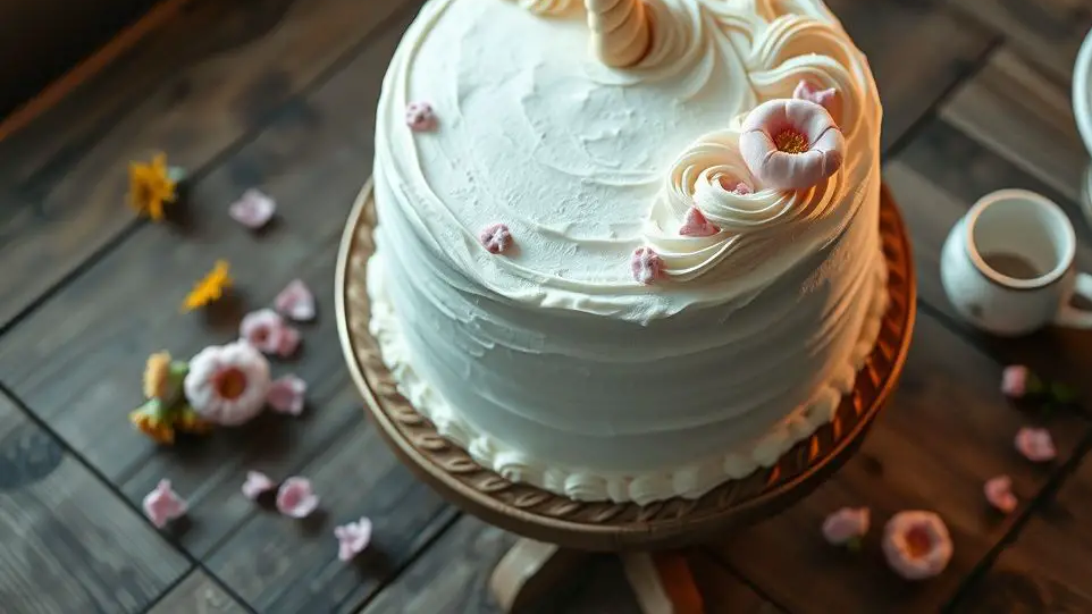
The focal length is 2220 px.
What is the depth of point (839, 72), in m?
0.766
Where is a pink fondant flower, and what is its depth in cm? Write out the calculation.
Position in the image: (791, 143)
Opposite edges: (738, 136), (845, 150)
Span in the image = √((845 − 738)² + (150 − 136)²) = 108 px
Real span ≈ 3.5 cm
Depth = focal length × real span / span in the image = 2220 × 3.5 / 108 = 71.9 cm
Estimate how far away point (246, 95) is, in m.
1.057
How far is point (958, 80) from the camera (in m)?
1.064
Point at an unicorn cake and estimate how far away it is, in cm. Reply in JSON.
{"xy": [624, 204], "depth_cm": 75.1}
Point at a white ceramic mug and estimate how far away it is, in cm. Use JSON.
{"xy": [1019, 267], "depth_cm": 98.3}
